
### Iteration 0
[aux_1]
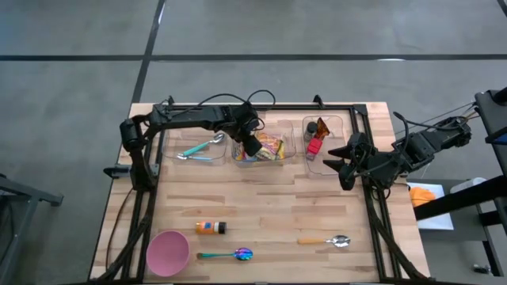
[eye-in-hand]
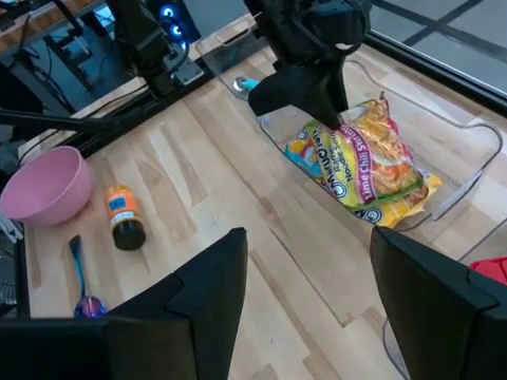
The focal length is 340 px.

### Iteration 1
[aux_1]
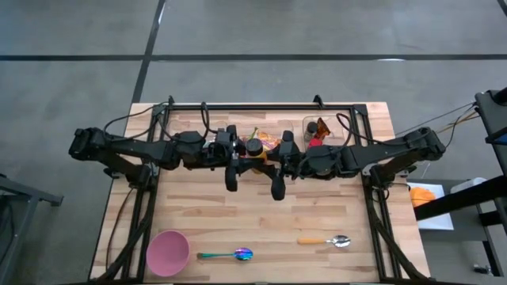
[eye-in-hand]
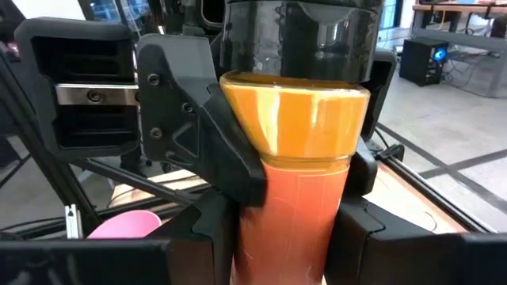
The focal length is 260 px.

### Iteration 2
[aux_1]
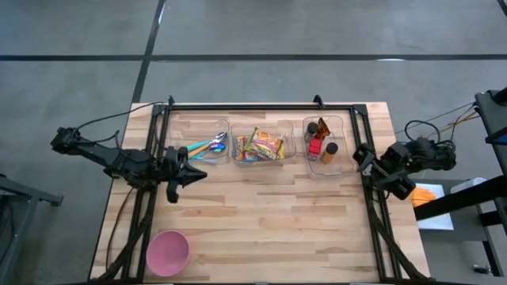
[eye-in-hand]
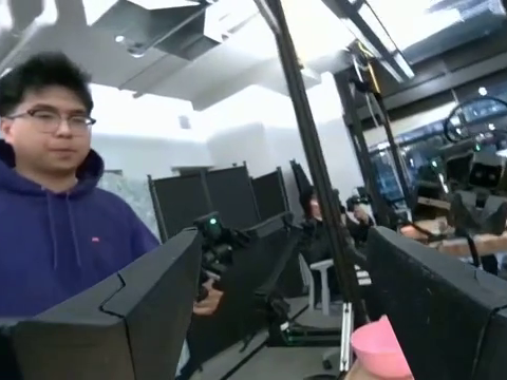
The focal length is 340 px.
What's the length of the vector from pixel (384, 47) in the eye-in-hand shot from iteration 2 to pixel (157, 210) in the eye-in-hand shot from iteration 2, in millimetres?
Straight line: 2541 mm.
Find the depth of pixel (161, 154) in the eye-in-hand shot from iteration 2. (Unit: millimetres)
Somewhere near 4067 mm.
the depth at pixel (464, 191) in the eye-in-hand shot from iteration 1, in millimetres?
About 1637 mm from the camera.
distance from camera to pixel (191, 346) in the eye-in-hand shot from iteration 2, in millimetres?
It's roughly 2971 mm from the lens.
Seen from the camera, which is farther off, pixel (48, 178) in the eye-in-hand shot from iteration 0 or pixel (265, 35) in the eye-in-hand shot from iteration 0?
My answer is pixel (48, 178) in the eye-in-hand shot from iteration 0.
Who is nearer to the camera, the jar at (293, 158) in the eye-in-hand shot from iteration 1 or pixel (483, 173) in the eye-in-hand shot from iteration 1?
I'd say the jar at (293, 158) in the eye-in-hand shot from iteration 1.
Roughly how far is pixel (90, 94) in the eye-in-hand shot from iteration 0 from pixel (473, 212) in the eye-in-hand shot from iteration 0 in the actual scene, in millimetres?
About 1947 mm apart.
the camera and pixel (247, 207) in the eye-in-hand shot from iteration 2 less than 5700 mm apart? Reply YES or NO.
YES
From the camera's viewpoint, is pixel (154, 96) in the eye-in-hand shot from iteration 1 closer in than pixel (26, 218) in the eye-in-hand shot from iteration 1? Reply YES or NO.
YES
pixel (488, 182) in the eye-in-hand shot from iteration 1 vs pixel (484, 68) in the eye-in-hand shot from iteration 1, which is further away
Probably pixel (484, 68) in the eye-in-hand shot from iteration 1.
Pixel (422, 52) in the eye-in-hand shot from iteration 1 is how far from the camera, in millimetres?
Depth: 3053 mm.
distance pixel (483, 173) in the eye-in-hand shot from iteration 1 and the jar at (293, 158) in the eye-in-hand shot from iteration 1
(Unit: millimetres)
About 2336 mm apart.
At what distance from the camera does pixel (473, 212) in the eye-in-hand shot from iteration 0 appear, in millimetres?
Depth: 396 mm.
